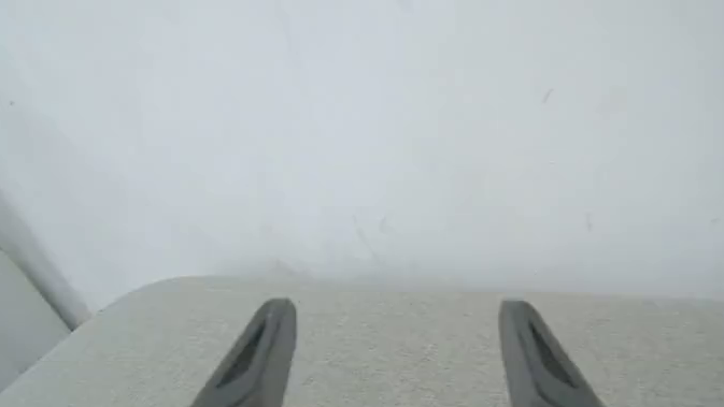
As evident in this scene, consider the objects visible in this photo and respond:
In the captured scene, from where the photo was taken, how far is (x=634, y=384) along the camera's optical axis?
295mm

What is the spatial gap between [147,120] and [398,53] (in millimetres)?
399

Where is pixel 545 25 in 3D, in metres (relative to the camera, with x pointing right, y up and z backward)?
(0.146, 0.142, -0.428)

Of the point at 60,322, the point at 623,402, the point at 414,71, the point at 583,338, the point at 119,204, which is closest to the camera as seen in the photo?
the point at 623,402

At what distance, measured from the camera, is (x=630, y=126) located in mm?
436

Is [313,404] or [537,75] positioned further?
[537,75]

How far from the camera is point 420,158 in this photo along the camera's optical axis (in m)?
0.56

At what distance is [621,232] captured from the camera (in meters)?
0.49

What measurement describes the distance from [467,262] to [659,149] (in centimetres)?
24.4

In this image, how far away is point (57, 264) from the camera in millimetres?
1117

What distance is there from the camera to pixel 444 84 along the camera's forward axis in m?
0.50

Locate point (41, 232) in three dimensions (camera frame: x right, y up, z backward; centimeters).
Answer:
(-61.9, -5.8, -106.1)

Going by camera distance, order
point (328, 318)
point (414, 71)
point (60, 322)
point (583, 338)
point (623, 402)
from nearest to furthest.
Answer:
1. point (623, 402)
2. point (583, 338)
3. point (328, 318)
4. point (414, 71)
5. point (60, 322)

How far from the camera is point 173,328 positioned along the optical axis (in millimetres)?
484

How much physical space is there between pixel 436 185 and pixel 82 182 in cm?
64.4

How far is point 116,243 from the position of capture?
984 millimetres

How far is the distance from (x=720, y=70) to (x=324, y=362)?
364 millimetres

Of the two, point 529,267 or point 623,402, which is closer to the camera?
point 623,402

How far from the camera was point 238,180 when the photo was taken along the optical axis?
0.73 m

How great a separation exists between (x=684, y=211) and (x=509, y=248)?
17.6cm

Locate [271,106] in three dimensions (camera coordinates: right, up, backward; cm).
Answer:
(-10.3, 10.8, -62.2)

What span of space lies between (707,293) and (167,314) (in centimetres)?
51.6

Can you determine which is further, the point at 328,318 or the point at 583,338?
the point at 328,318
